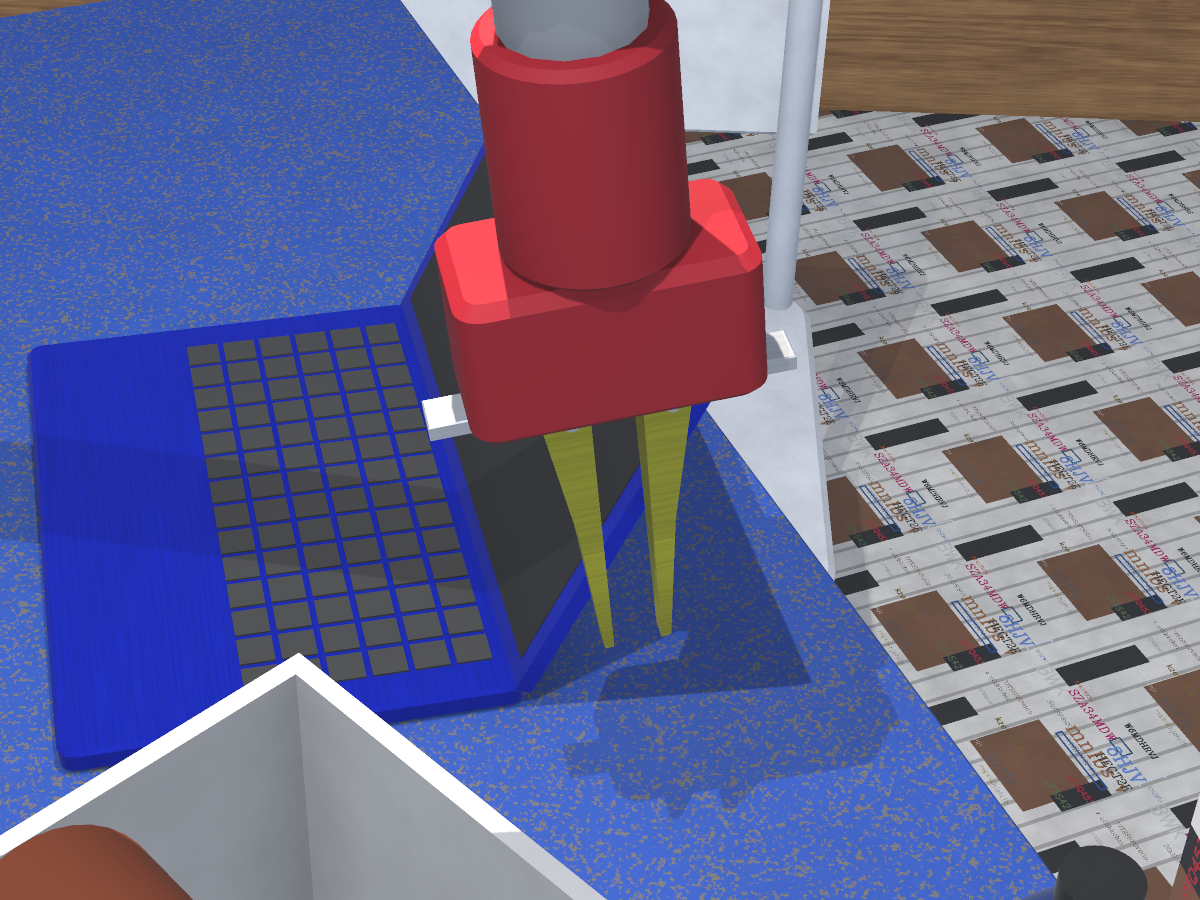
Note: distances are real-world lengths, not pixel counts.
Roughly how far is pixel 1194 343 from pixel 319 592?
195.8 cm

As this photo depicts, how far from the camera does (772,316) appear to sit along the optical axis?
2.002 m

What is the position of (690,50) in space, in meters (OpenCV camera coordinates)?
(0.075, -0.333, 1.860)

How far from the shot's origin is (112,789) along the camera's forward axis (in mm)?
729

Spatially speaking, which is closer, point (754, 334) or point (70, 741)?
point (754, 334)

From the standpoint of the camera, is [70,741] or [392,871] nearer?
[392,871]

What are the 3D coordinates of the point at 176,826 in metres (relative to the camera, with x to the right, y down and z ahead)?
(-0.145, 0.129, 0.763)

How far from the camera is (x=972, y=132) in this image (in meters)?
3.161

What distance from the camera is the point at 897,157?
310.2 centimetres

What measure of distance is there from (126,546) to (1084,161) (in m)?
2.284

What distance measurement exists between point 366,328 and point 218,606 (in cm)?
22.5

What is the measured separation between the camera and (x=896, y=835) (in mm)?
946

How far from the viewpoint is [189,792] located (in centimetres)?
75.9

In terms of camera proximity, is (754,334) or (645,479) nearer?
(754,334)

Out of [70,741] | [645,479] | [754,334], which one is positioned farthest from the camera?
[70,741]

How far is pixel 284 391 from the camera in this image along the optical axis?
3.780 feet

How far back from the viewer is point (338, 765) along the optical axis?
778 mm

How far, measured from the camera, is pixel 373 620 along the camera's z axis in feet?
3.354

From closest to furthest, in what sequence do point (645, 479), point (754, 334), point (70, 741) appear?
point (754, 334), point (645, 479), point (70, 741)

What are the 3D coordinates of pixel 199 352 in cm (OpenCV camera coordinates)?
(-21.1, -5.1, 117.6)

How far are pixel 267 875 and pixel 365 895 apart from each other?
0.123ft

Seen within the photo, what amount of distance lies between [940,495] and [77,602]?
163.2cm

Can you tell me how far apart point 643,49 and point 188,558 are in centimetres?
48.4
